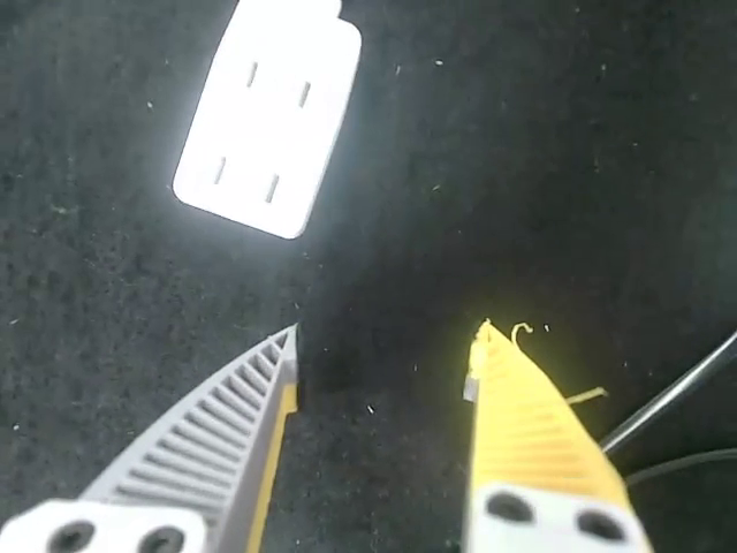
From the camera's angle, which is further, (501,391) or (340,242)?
(340,242)

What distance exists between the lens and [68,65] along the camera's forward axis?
12.8cm

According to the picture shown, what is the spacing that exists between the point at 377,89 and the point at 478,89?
2.6 centimetres

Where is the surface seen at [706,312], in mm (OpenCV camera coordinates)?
(94, 12, 141)

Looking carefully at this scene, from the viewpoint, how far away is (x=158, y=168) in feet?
0.430

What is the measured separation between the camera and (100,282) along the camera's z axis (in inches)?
5.27

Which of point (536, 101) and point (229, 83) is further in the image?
point (536, 101)

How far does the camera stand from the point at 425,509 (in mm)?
144

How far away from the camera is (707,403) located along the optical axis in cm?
14.4

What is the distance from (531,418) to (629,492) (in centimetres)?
7.6

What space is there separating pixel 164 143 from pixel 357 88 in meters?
0.050

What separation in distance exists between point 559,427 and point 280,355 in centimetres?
5.7

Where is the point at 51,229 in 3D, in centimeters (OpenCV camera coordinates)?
(-7.6, -1.0, 13.2)

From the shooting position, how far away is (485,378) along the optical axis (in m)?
0.108

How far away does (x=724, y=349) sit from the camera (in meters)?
0.142

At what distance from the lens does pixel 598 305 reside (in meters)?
0.140

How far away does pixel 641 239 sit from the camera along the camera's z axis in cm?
13.8

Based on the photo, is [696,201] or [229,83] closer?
[229,83]

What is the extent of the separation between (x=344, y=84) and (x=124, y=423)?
4.04 inches

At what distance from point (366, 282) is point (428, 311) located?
18 millimetres

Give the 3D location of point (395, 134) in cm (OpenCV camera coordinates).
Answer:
(1.0, -3.4, 13.3)
